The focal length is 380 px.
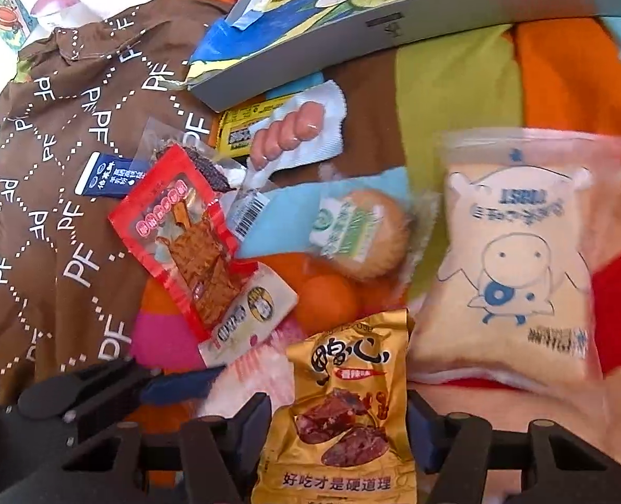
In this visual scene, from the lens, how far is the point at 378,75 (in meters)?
0.23

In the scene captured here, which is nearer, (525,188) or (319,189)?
(525,188)

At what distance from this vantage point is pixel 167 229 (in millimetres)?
271

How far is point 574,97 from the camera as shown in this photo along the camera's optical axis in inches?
6.14

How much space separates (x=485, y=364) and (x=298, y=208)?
14.7cm

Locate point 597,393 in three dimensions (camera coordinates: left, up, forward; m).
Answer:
(-0.115, -0.053, 0.115)

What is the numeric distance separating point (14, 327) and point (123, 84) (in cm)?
25.5

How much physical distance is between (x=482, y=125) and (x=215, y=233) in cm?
18.2

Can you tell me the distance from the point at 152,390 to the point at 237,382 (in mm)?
55

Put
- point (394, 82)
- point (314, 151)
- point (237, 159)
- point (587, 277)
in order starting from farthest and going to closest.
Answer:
1. point (237, 159)
2. point (314, 151)
3. point (394, 82)
4. point (587, 277)

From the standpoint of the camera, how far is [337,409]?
128 millimetres

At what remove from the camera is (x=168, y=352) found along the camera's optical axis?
0.840ft

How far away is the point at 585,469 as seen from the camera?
5.7 cm

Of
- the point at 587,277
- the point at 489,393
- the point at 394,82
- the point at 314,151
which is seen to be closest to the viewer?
the point at 587,277

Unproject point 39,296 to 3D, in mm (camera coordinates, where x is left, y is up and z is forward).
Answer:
(269, -33, 314)

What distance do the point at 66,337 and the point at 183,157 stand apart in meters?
0.16

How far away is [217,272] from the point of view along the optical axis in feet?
0.83

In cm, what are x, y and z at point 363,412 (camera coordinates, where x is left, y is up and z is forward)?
(-1.8, -5.6, 12.6)

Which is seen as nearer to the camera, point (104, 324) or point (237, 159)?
point (104, 324)

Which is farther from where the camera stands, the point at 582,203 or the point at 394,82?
the point at 394,82

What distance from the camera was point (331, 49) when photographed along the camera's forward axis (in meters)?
0.23

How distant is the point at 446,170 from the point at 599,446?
0.14m

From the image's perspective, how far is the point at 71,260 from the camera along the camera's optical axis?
265 mm
